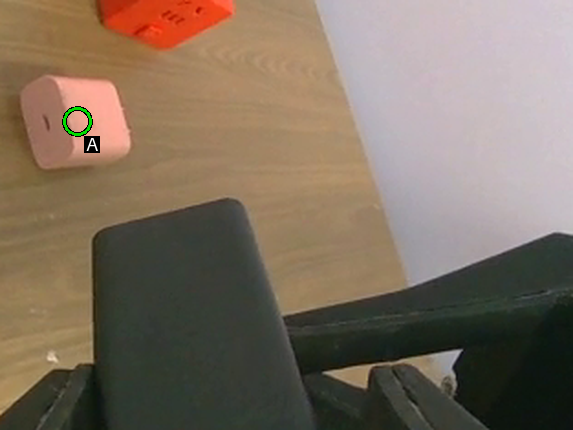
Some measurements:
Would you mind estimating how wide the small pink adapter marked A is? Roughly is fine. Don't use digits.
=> Five centimetres
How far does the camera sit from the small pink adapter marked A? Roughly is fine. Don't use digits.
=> Thirty-four centimetres
